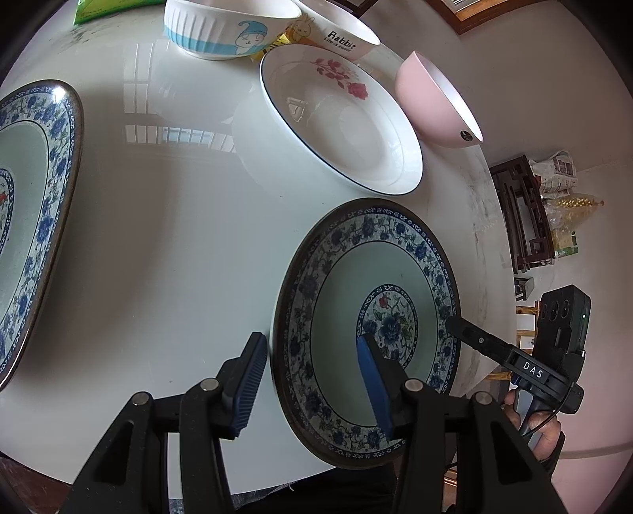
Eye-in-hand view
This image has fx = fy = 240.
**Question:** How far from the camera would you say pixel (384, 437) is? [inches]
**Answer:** 5.8

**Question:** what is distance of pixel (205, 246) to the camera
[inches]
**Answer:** 4.7

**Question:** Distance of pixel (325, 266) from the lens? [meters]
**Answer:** 0.142

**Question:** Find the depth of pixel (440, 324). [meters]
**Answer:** 0.207

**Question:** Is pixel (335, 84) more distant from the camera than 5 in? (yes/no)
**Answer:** Yes

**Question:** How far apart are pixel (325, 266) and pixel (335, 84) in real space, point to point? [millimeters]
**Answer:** 198

